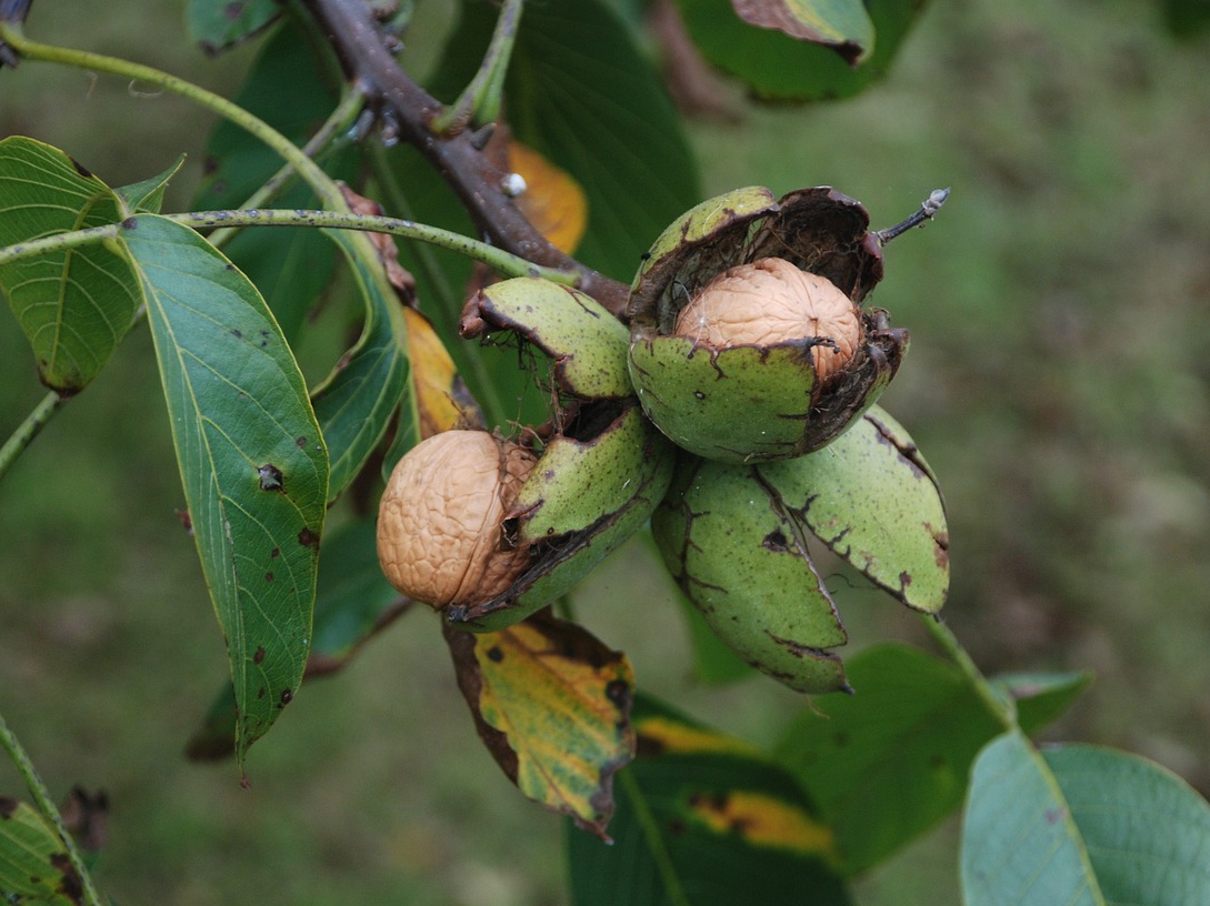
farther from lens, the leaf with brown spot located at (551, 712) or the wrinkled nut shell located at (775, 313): The leaf with brown spot
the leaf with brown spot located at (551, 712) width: 32 millimetres
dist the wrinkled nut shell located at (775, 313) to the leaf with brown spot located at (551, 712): 98 millimetres
